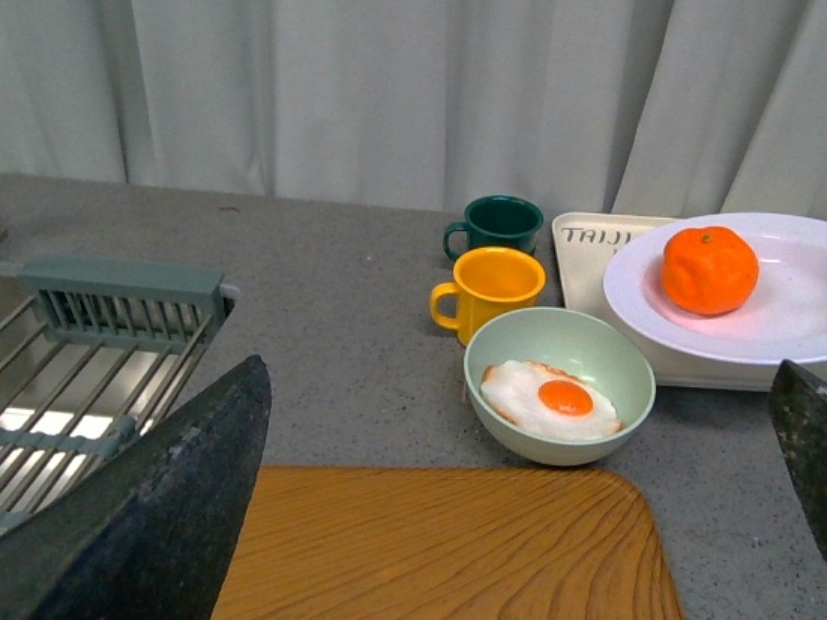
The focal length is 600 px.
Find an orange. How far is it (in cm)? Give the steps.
Pixel: (709, 267)
Opposite edges: (662, 270), (758, 270)
Apparent span = 758 - 662 = 96 px
Real span ≈ 6.9 cm
Distance from the camera = focal length * real span / apparent span = 600 * 6.9 / 96 = 43.1 cm
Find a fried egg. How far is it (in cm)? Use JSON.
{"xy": [536, 395], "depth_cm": 44.0}
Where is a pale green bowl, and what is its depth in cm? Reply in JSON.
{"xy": [578, 343], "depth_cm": 47.4}
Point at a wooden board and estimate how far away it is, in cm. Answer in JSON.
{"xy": [425, 544], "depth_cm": 35.7}
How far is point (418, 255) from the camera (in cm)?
64.7
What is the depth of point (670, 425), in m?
0.464
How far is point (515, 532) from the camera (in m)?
0.367
